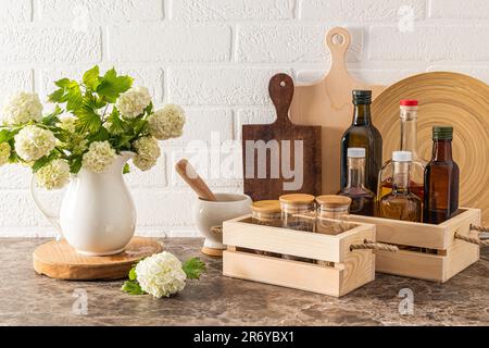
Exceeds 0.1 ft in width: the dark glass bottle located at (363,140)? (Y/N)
Y

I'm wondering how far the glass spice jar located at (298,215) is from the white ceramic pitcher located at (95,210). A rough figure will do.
1 ft

